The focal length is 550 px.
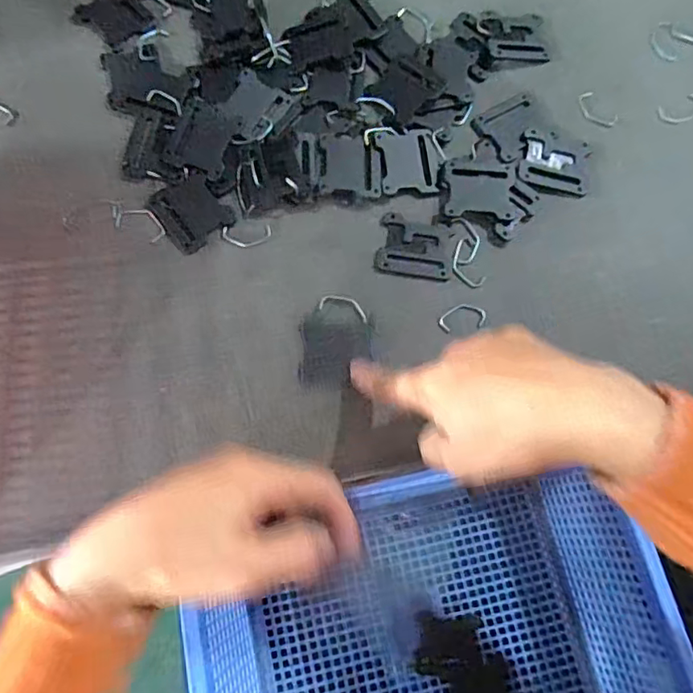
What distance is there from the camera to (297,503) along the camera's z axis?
0.272 meters

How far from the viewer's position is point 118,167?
39.2 cm

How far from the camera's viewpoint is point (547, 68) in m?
0.423

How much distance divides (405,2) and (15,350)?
39.2 cm

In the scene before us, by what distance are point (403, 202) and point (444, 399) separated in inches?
6.90

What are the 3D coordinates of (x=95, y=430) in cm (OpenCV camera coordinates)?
(-15.7, 5.2, 34.4)

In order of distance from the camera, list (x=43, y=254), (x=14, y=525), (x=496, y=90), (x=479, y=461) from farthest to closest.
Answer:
(x=496, y=90) > (x=43, y=254) > (x=14, y=525) > (x=479, y=461)

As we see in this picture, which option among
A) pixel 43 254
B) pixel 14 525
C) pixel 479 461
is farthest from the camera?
pixel 43 254

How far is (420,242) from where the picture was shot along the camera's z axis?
1.260 feet

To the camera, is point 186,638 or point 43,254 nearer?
point 186,638

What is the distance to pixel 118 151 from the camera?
39.5cm

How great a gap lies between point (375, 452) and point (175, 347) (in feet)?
0.483

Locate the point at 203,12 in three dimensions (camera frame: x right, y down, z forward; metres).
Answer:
(-0.112, -0.261, 0.427)

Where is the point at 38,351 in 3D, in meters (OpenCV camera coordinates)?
(-0.201, 0.003, 0.356)

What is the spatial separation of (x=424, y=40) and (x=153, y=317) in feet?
0.971

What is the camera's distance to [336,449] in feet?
1.149

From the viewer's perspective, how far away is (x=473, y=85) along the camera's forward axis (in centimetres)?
41.6

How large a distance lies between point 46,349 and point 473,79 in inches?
14.25

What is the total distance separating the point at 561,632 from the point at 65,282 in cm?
45.5

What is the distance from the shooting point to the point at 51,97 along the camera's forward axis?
41.2 centimetres

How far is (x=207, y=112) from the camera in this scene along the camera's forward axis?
0.397 meters

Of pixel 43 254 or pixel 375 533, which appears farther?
pixel 375 533

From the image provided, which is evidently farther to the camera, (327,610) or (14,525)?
(327,610)
